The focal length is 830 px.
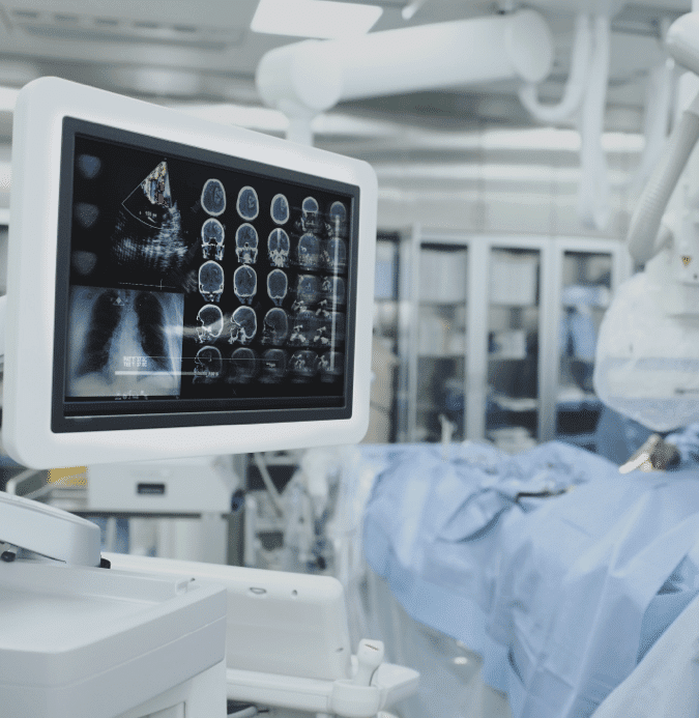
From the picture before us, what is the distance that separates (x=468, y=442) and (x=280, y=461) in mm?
1707

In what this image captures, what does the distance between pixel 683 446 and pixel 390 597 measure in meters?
1.12

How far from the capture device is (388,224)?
496 centimetres

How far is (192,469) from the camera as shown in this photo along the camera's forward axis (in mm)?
2340

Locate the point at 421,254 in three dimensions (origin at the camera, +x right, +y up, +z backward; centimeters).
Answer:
(43, 63, -498)

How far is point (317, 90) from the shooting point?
2.32 metres

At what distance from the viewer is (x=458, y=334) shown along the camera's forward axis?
505 cm

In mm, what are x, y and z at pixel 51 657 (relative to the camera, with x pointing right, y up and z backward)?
(-212, -212, -591)

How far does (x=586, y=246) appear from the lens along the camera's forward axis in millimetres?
5148

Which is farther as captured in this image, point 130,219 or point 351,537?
point 351,537

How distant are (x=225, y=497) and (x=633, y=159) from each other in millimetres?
4176

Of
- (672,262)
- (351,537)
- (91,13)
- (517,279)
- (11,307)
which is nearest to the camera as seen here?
(11,307)

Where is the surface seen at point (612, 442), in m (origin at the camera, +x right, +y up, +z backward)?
(1.16, -0.37, -3.67)

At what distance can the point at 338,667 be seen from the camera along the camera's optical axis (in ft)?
3.27

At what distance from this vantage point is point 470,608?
2.37m

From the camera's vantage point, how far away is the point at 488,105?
514cm

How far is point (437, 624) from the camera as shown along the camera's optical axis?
8.05 feet

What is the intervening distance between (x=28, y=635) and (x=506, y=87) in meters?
4.83

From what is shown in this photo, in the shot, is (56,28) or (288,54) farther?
(56,28)

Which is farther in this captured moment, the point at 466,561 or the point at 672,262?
the point at 466,561

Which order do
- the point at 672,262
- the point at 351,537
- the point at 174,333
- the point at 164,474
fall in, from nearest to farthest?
the point at 174,333
the point at 672,262
the point at 164,474
the point at 351,537

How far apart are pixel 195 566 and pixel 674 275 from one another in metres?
1.14

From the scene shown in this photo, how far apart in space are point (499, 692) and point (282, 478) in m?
2.71
